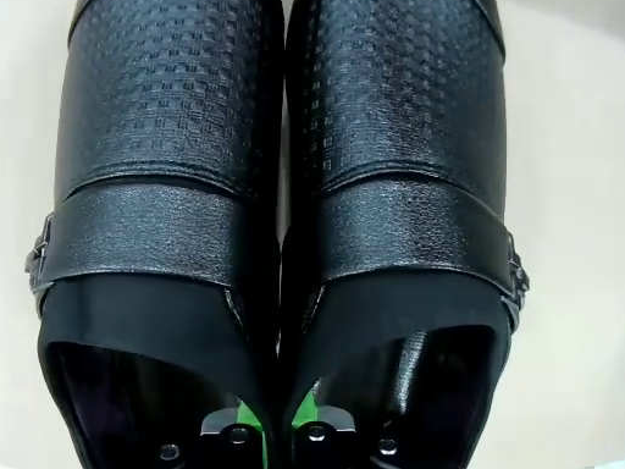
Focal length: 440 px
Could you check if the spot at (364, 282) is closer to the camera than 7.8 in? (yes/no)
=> Yes.
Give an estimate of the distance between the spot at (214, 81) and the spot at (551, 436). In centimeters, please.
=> Just about 34.0 cm.
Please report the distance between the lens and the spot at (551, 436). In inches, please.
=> Its depth is about 11.3 in.
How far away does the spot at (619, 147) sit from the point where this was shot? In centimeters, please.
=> Approximately 23.9 cm.
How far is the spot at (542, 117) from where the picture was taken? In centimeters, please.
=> Its depth is about 22.9 cm.
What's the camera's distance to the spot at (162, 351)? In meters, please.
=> The depth is 0.092 m.
